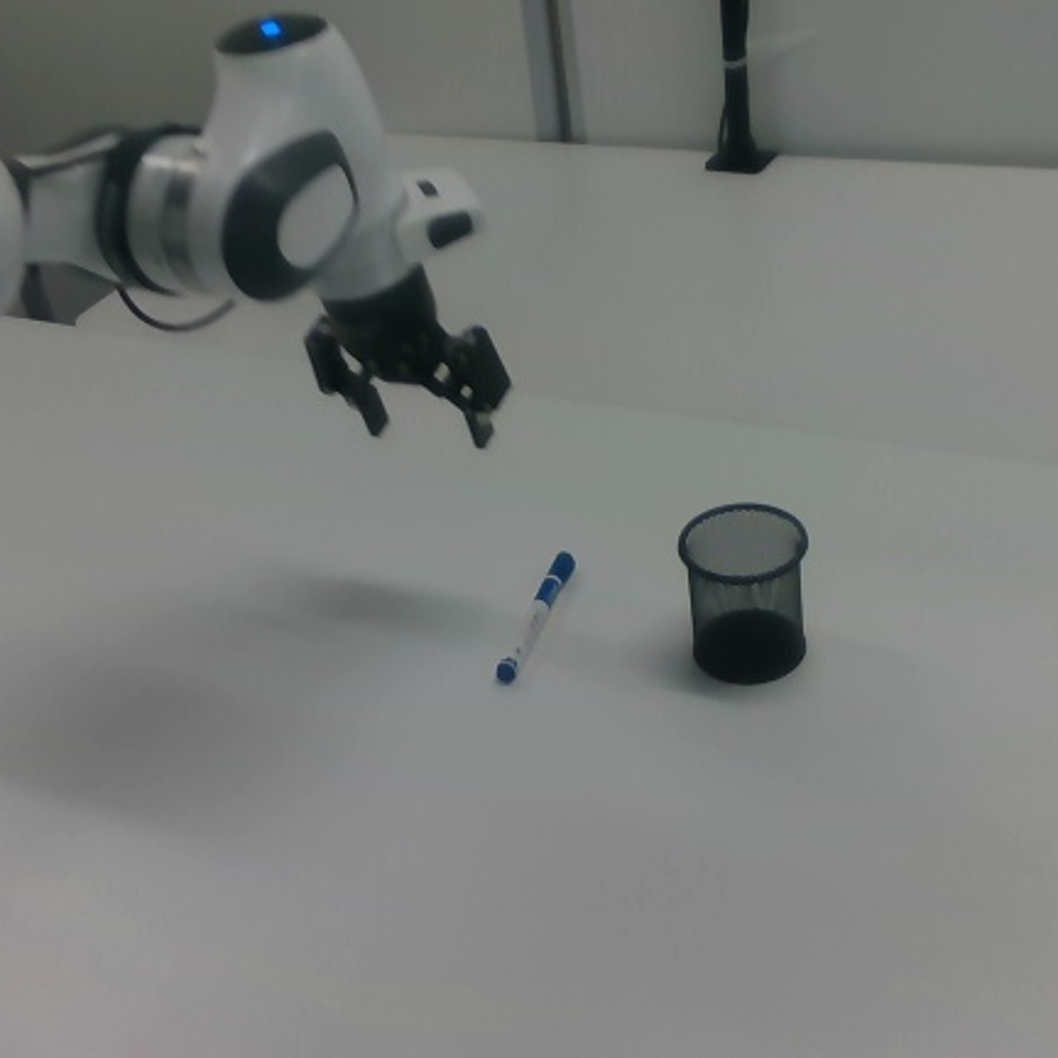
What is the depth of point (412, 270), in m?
1.01
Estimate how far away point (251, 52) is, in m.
0.87
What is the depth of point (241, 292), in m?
0.87
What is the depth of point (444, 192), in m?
0.99
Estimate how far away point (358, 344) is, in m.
1.02
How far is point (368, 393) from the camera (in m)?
1.12
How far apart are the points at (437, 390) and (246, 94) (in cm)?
27.2
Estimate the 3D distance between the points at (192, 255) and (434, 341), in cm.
22.7
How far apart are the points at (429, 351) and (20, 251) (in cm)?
38.3
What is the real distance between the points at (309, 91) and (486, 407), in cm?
27.3
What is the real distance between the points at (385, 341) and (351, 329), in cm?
2.5
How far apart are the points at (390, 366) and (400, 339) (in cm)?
5.3
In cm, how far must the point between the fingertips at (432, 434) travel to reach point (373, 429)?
4.6
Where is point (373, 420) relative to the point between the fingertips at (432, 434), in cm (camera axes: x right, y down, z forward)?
-4.5, -1.1, 0.4
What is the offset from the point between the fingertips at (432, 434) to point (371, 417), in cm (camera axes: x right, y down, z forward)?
-4.7, -1.3, 0.1
